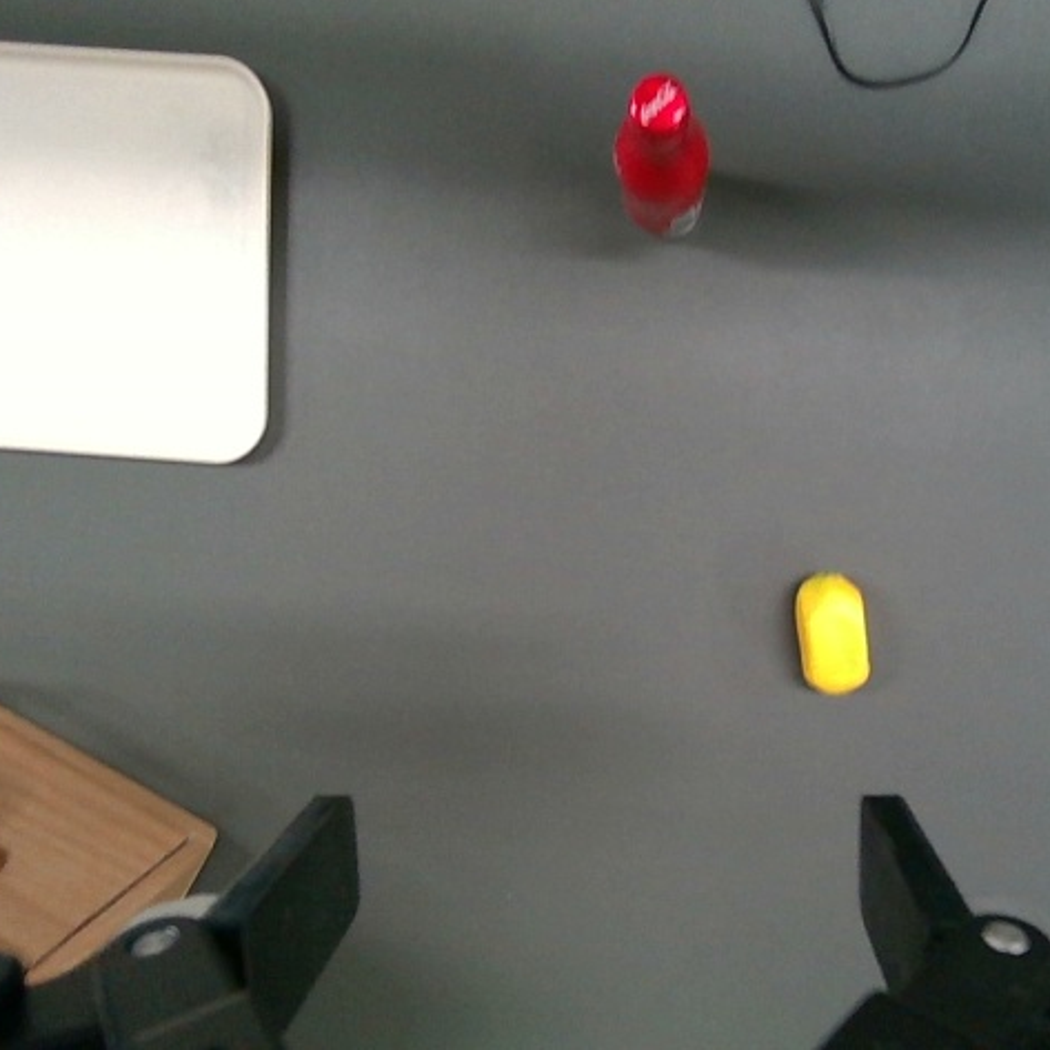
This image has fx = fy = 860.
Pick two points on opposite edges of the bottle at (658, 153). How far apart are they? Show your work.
Physical size ≈ 5.0 cm
Endpoints: (616, 147), (708, 162)
Size in the image = sqrt((708 - 616)^2 + (162 - 147)^2) = 93 px
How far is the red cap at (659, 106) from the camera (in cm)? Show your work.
Physical size ≈ 2.7 cm
Endpoints: (659, 74), (659, 134)
Size in the image = 134 - 74 = 60 px
Distance from the camera = focal length * physical size / size in the image = 860 * 2.7 / 60 = 38.7 cm
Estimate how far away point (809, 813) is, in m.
0.618
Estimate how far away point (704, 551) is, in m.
0.596
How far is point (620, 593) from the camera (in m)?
0.602
